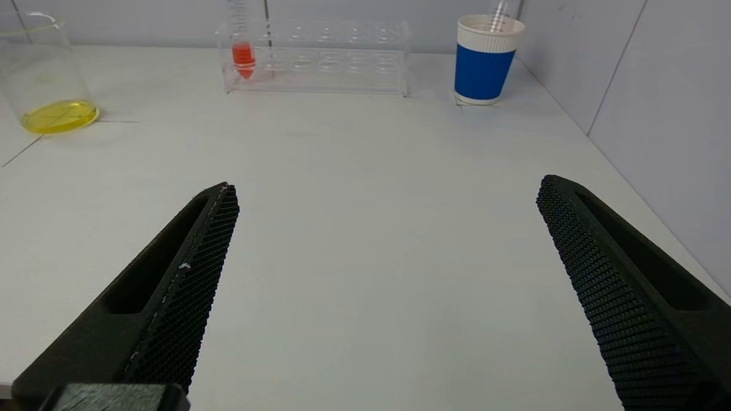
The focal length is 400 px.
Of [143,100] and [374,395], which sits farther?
[143,100]

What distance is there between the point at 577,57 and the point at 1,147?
631 millimetres

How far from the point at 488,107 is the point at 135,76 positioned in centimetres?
48.0

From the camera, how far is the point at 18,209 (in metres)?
0.321

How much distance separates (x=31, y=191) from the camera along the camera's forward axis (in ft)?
1.118

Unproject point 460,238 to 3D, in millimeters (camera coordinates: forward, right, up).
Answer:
(312, 74, -25)

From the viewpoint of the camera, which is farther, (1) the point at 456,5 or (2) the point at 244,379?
(1) the point at 456,5

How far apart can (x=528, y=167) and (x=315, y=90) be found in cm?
28.3

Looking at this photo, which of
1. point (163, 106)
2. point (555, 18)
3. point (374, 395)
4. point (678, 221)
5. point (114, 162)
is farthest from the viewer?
point (555, 18)

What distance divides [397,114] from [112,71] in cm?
41.6

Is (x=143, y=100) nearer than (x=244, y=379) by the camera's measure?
No

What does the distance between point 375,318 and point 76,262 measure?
0.705 ft

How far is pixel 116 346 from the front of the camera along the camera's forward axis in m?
0.068

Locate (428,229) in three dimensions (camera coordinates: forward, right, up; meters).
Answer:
(0.320, 0.050, -0.019)

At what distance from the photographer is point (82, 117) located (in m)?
0.430

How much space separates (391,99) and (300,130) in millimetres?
137

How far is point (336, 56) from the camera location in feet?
1.969

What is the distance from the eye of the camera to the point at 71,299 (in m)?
0.253

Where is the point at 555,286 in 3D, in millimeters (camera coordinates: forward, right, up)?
(278, 131, -56)

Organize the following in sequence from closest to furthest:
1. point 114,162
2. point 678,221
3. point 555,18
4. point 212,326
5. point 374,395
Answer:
point 374,395, point 212,326, point 678,221, point 114,162, point 555,18

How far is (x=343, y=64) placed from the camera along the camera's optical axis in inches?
22.07

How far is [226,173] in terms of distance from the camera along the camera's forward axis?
1.216ft

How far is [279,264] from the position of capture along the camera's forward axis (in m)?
0.284
